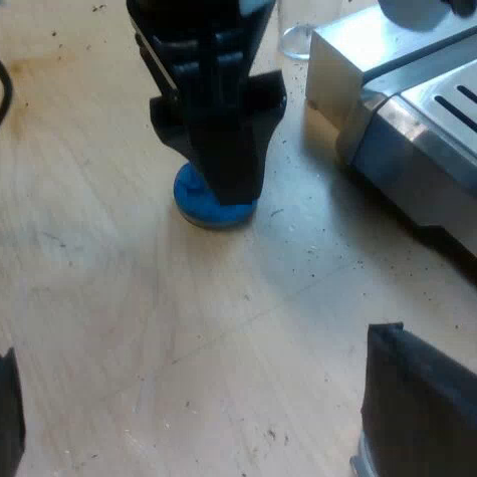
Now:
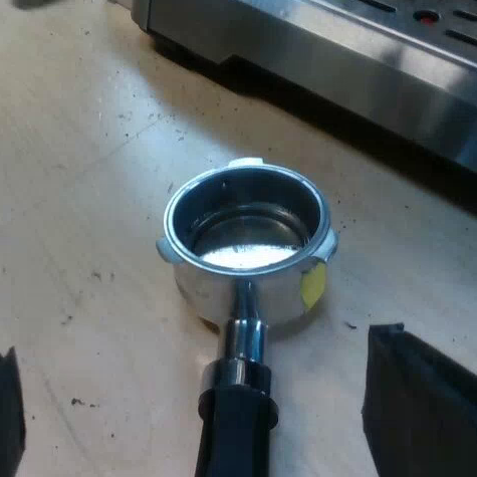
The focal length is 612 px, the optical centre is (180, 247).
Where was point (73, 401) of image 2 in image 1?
out of view
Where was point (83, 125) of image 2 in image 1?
[272, 253]
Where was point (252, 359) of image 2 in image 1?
out of view
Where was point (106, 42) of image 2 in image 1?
[302, 157]
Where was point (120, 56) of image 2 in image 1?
[313, 177]
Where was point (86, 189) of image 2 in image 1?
[269, 330]
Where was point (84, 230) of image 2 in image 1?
[264, 378]
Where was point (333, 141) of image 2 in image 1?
out of view
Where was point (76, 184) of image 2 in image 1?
[260, 322]
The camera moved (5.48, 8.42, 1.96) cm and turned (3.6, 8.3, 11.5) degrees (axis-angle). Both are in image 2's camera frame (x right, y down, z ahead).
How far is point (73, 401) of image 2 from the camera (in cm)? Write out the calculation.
In image 1: out of view, so can't triangulate
Estimated depth ≈ 22.2 cm
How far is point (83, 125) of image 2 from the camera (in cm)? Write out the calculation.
In image 1: (272, 253)
Lens distortion: small
With the camera's turn undone = (272, 253) rotated by (-3.6, -8.3, -11.5) degrees = (186, 282)
Disparity in y = 282 - 125 = 157 px
Pixels from centre = 282 - 247 = 35 px
Depth = (focal length * move down - pixels from centre * move ahead) / disparity = (612 * 8.42 - 35 * 1.96) / 157 = (5153.04 - 68.6) / 157 = 5084.44 / 157 = 32.4 cm
